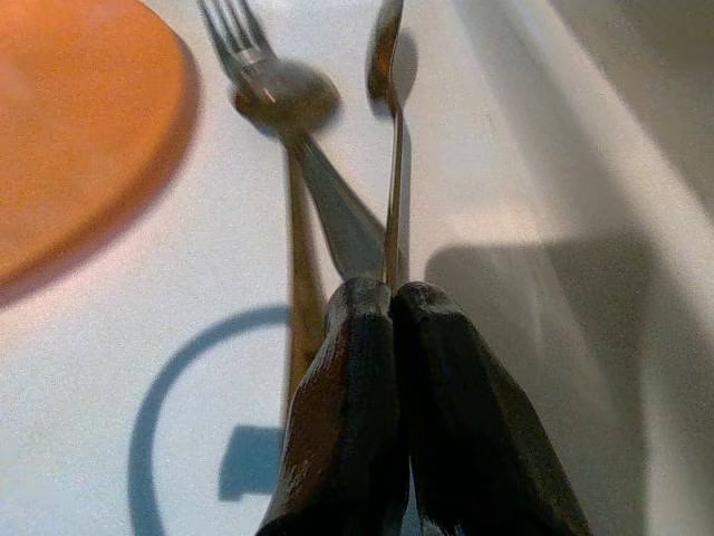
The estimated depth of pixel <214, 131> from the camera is 18.7cm.
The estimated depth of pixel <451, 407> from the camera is 6.2cm.
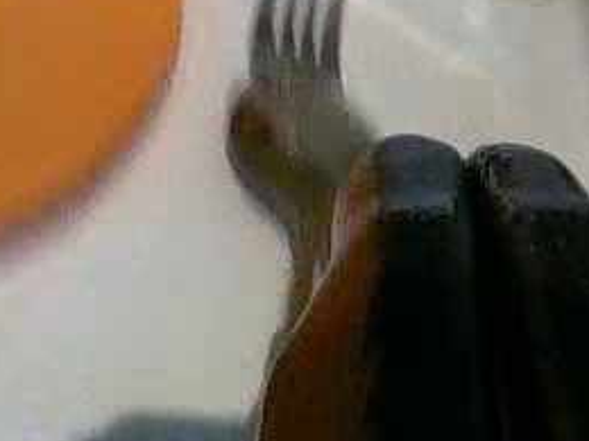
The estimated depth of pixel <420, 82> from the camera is 26.4cm.
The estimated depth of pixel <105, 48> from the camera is 19.3cm.
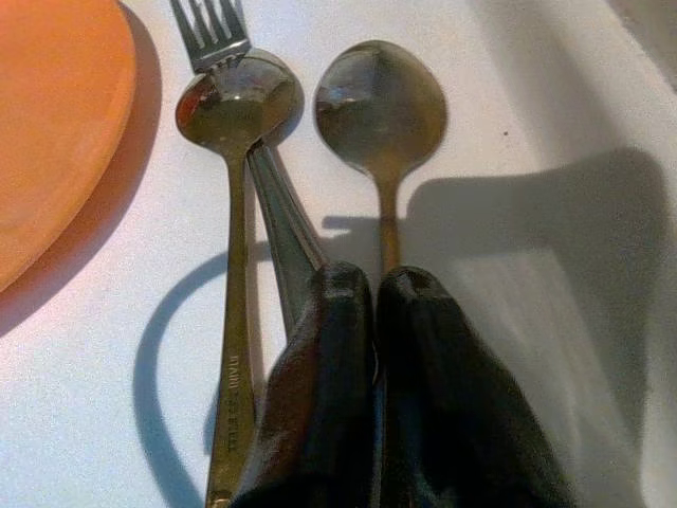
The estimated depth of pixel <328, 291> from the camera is 8.9cm.
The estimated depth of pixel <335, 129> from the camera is 13.5cm.
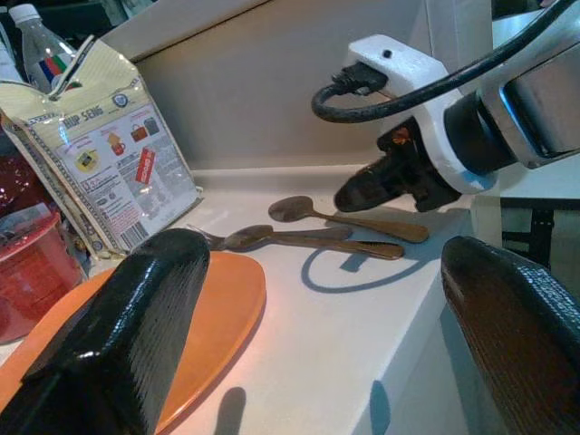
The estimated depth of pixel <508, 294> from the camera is 7.3cm.
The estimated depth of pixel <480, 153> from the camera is 20.5cm.
